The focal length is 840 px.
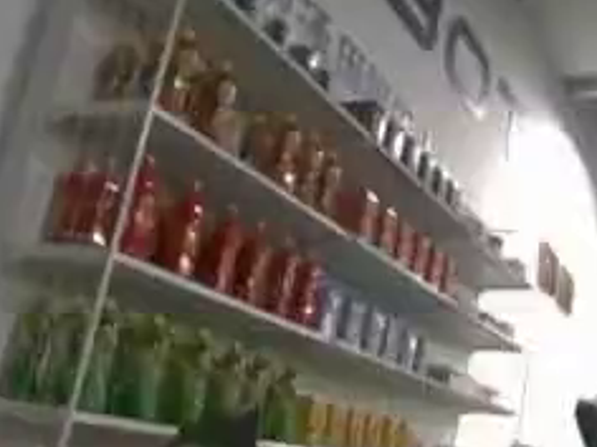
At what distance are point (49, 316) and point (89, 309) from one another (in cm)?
11.2

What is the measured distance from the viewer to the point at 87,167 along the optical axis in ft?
6.78

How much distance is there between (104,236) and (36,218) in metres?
0.19

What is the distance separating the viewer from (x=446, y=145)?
4.35 m

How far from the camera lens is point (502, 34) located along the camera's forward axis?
5068 mm

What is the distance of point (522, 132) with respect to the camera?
5.41m

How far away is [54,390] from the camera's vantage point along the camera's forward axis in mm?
1893

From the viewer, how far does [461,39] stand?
175.49 inches

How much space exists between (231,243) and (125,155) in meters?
0.42

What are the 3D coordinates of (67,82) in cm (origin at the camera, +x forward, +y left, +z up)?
(207.5, 54.9, 33.9)

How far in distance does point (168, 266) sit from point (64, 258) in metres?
0.28

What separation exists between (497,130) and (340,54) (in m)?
1.99

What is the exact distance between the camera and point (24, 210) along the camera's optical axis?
2.00 metres

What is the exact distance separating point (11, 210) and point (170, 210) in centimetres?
36.8

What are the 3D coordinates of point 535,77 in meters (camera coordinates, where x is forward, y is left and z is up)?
(5.678, -1.642, 1.016)

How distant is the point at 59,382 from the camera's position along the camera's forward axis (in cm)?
190.0

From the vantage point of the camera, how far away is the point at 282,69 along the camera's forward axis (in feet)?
7.74

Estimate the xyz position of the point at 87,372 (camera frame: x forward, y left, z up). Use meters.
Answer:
(1.926, 0.466, -0.333)
